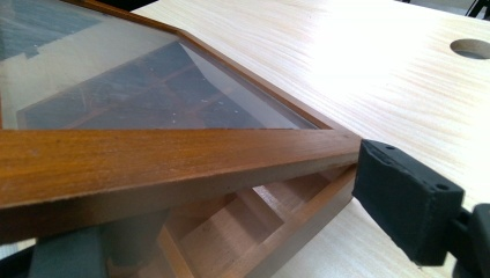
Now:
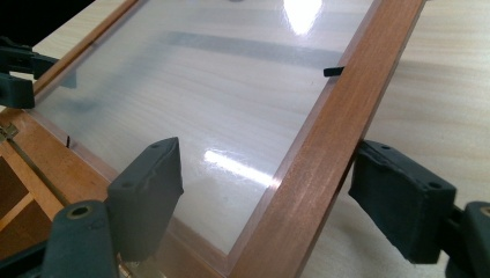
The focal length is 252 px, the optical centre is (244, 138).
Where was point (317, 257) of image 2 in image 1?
hidden
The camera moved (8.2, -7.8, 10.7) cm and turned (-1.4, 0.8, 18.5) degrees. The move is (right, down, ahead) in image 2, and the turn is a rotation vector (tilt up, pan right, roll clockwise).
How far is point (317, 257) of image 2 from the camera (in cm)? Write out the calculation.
Match in image 1: hidden, so can't triangulate
Depth by eye ≈ 11.8 cm
